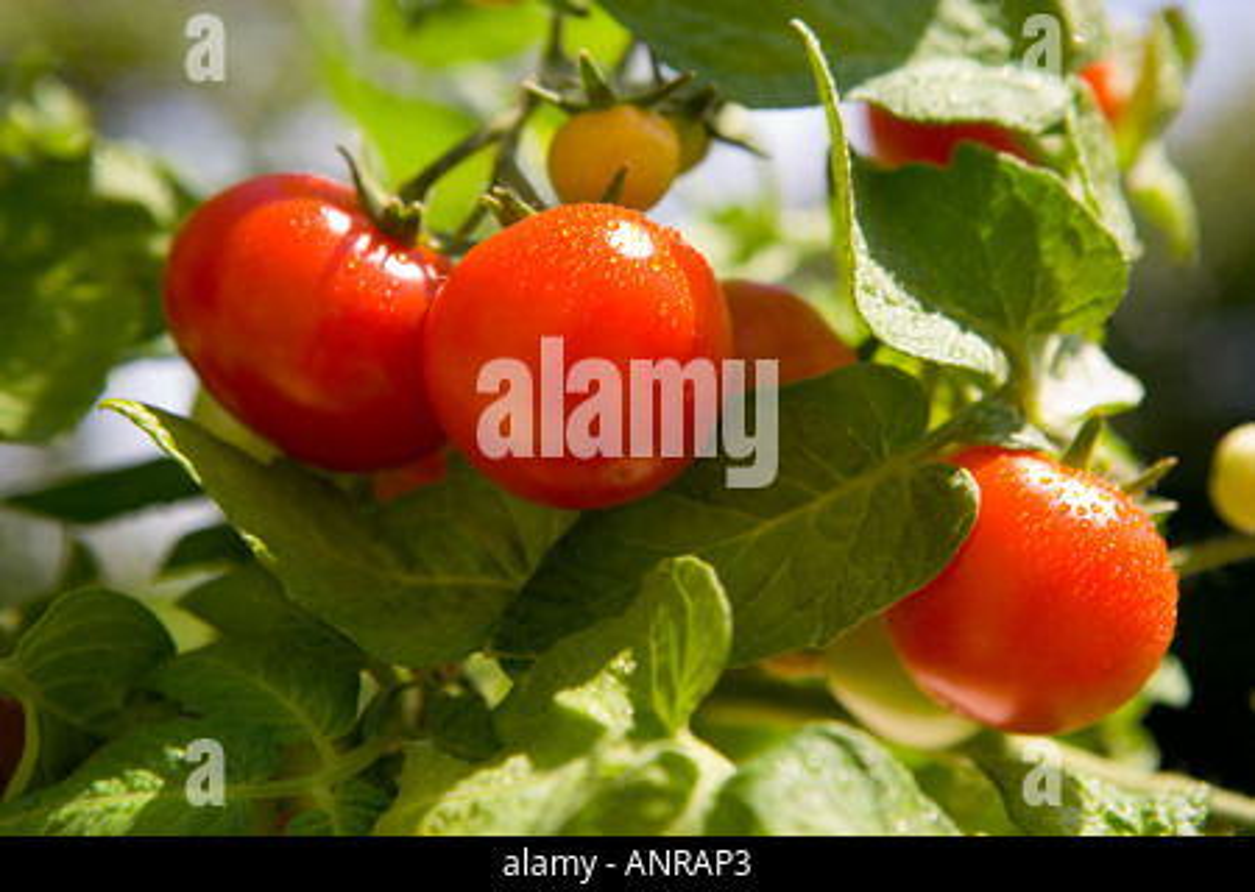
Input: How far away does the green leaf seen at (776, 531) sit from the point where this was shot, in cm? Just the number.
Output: 21.0
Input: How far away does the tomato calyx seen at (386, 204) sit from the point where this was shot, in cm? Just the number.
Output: 22.6
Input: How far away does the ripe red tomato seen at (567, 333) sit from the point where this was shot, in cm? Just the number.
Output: 19.9
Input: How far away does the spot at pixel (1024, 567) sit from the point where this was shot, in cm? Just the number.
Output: 20.4
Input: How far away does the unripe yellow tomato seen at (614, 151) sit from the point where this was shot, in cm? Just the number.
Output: 22.0
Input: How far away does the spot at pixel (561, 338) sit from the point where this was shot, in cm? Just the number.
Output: 19.9
